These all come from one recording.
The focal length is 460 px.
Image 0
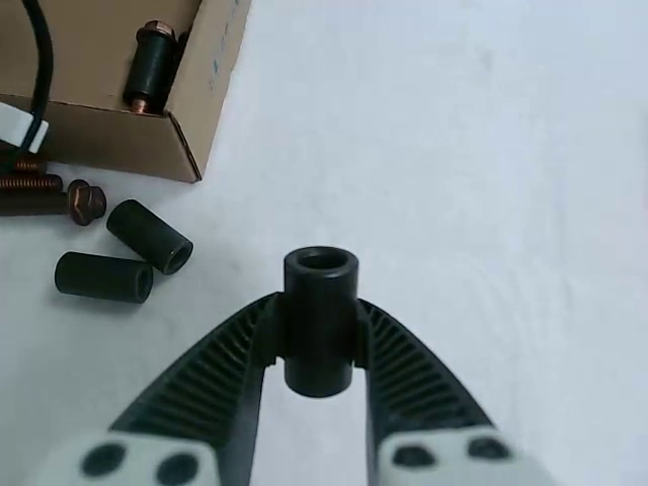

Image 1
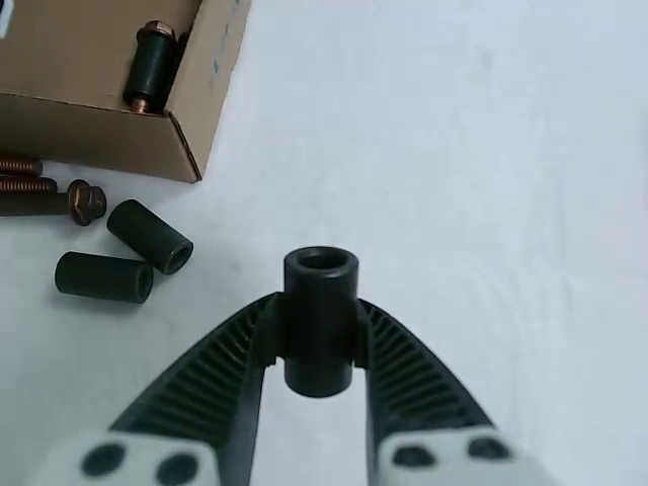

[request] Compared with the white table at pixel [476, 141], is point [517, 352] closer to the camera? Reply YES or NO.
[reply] YES
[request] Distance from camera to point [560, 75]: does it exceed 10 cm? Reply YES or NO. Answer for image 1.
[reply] YES
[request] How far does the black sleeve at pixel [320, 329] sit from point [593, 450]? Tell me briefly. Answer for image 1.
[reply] Looks like 14.0 cm.
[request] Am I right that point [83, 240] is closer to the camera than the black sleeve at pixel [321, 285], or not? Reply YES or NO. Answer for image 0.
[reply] NO
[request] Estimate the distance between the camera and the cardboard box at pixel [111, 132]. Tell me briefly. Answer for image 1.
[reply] I'd say 19.3 cm.
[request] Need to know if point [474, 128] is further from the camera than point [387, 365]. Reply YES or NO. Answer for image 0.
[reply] YES
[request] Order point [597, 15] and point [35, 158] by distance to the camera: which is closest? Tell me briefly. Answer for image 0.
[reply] Closer: point [35, 158]
